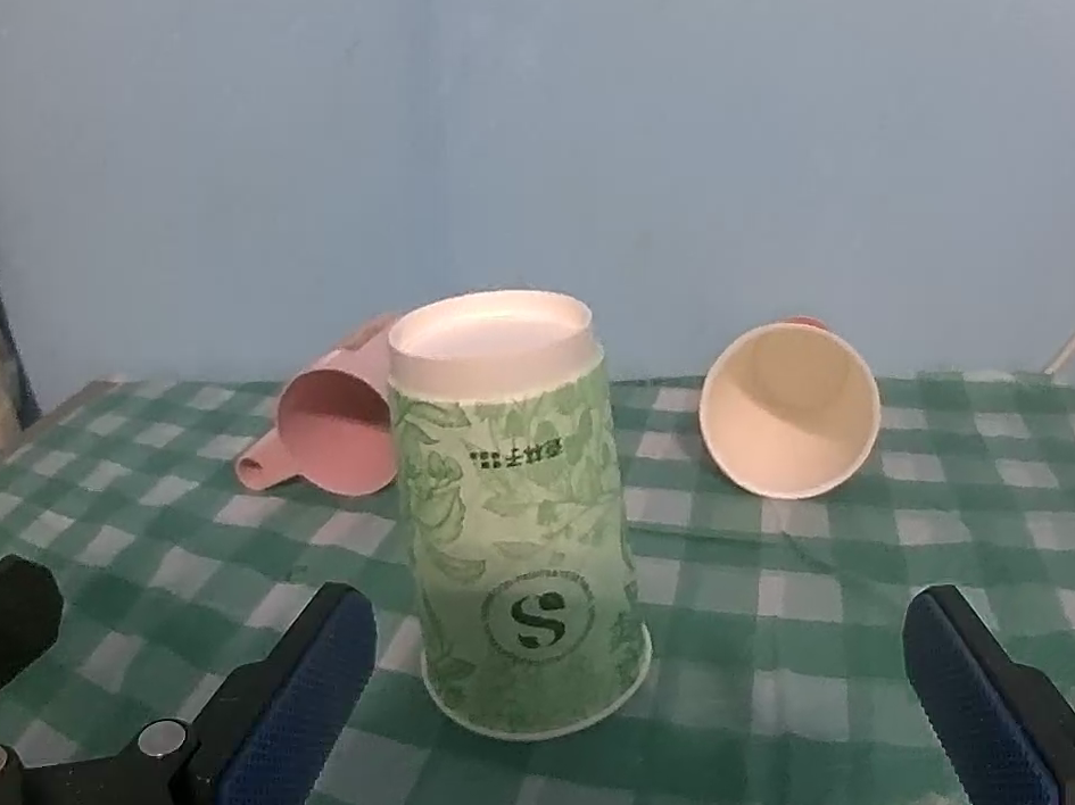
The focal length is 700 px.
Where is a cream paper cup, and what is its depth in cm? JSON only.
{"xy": [786, 398], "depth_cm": 40.0}
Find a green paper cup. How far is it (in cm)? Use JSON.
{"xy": [502, 413], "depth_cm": 17.5}
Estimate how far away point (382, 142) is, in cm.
41.6
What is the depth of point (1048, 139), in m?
0.383
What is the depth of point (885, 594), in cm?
27.9
